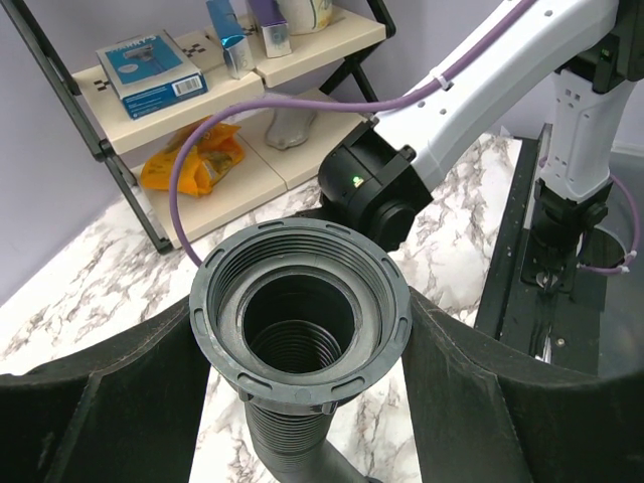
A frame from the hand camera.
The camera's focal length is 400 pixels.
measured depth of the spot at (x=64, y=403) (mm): 60
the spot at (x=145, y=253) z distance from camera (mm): 693
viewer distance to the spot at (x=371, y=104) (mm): 311
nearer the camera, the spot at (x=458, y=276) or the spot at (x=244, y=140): spot at (x=458, y=276)
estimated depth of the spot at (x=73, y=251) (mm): 709
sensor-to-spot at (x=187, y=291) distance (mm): 635
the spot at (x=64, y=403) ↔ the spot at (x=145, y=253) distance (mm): 690
